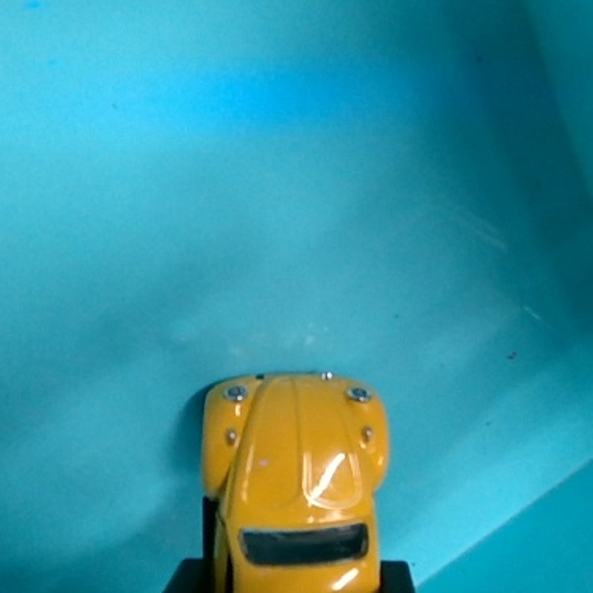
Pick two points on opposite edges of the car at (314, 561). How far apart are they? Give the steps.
Real size ≈ 3.9 cm
Endpoints: (212, 561), (378, 561)
Size in pixels = 378 - 212 = 166 px
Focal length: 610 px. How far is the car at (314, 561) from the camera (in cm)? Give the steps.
Distance = focal length × real size / size in pixels = 610 × 3.9 / 166 = 14.3 cm
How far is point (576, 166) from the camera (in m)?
0.169
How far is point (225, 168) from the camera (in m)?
0.138
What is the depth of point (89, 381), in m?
0.154
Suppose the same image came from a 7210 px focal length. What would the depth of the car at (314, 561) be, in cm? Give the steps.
Distance = focal length × real size / size in pixels = 7210 × 3.9 / 166 = 169.4 cm
